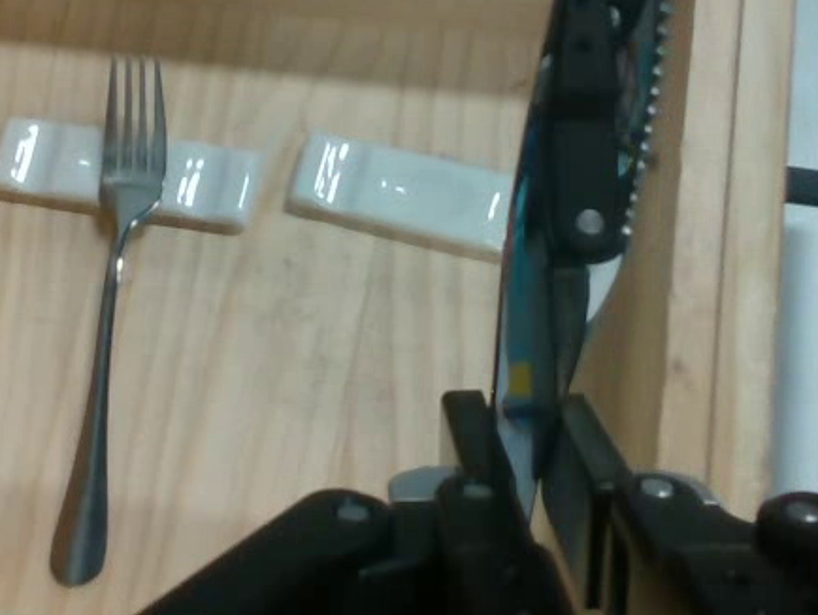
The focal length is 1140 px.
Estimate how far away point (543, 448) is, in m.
0.169
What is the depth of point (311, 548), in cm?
12.5
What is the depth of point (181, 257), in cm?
47.3
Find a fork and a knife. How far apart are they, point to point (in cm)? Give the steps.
Fork: pixel (132, 174), depth ≈ 47.1 cm
Knife: pixel (596, 142), depth ≈ 14.7 cm
Difference across the image ≈ 11.7 cm
Depth difference = 47.1 - 14.7 = 32.4 cm
Straight-line distance = sqrt(difference across the image^2 + depth difference^2) = sqrt(11.7^2 + 32.4^2) = 34.4 cm
